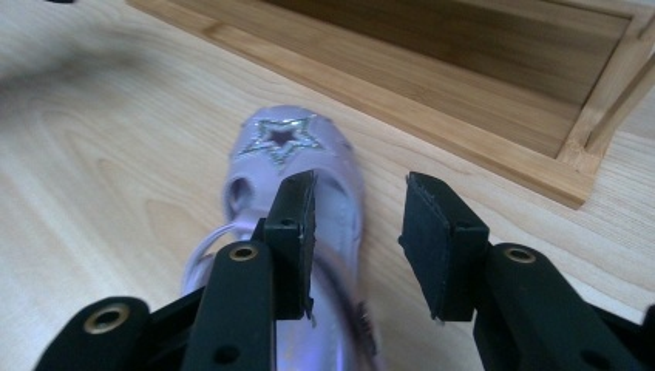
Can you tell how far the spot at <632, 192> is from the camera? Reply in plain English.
That's 18.4 centimeters.
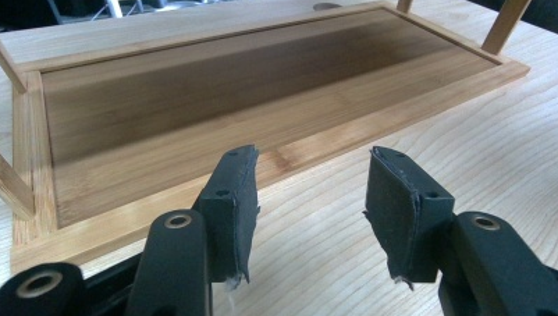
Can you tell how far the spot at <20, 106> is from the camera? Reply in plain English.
That's 23.8 centimeters.
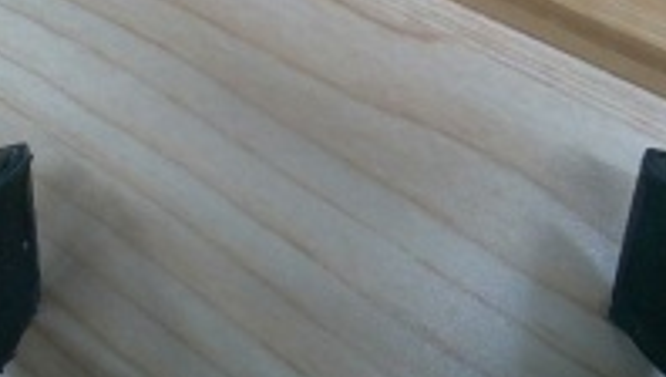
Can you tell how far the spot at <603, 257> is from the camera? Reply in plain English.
That's 11.0 centimeters.
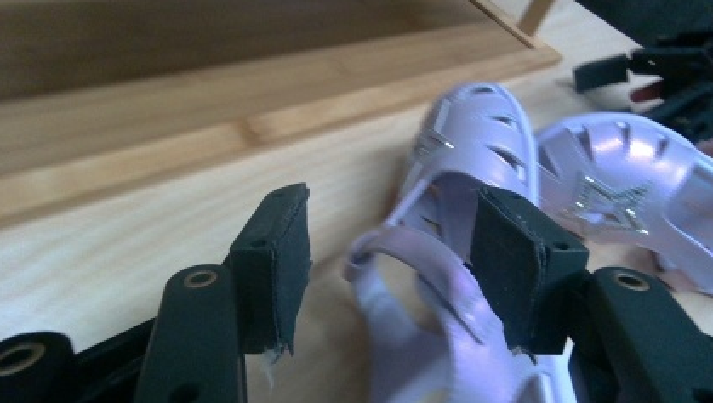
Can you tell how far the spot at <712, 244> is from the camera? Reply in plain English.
That's 18.7 centimeters.
